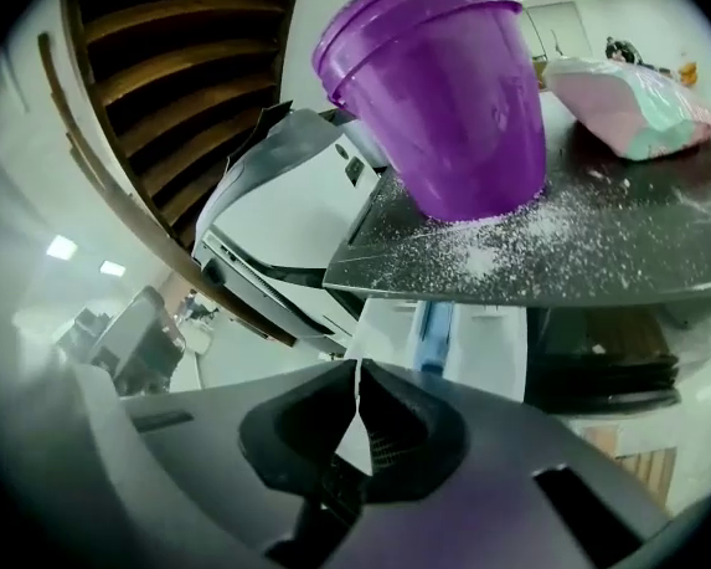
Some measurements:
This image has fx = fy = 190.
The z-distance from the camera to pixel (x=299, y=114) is 38.0 cm.
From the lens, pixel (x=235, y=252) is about 48.2 cm away.
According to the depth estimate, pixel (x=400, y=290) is 14.7 cm from the camera.
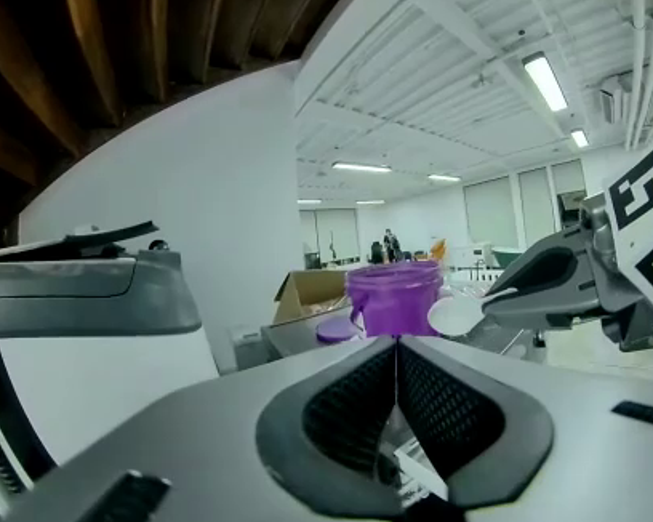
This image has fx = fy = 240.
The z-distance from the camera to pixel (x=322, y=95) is 229.2 cm.
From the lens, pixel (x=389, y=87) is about 207.4 cm away.
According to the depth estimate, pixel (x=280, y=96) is 165.0 cm from the camera.
